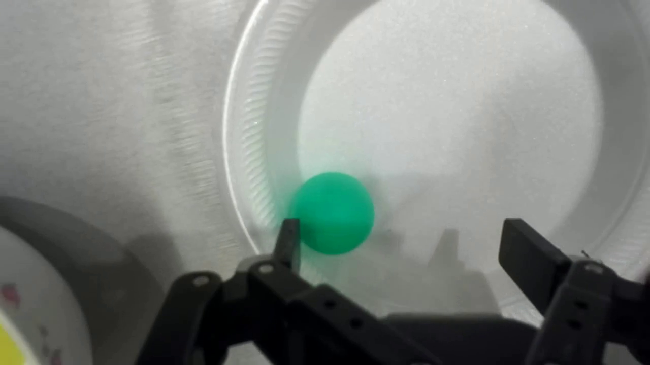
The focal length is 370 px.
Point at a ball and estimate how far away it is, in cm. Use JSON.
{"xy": [333, 213], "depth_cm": 17.1}
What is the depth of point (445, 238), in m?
0.203
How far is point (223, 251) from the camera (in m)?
0.210
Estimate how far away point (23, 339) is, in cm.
13.3
